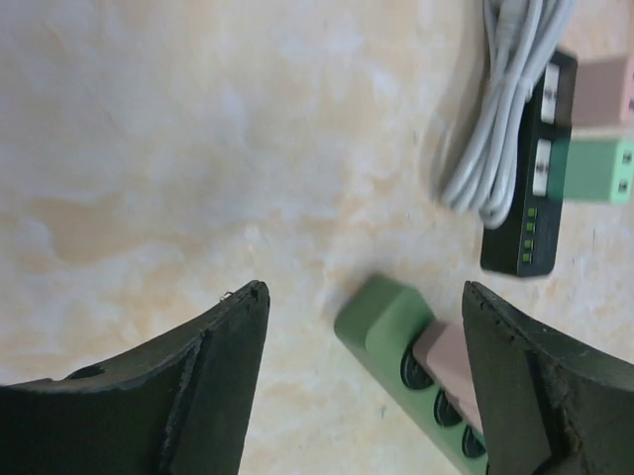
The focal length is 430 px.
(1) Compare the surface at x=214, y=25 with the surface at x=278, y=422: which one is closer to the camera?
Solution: the surface at x=214, y=25
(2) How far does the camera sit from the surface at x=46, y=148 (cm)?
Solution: 16.8 centimeters
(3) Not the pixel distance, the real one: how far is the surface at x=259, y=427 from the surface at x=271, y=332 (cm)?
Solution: 5.3 centimeters
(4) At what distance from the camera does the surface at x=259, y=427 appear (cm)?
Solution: 23.0 centimeters
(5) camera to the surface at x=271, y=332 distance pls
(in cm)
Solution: 22.5 centimeters
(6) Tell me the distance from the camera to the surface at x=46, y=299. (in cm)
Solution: 17.4 centimeters
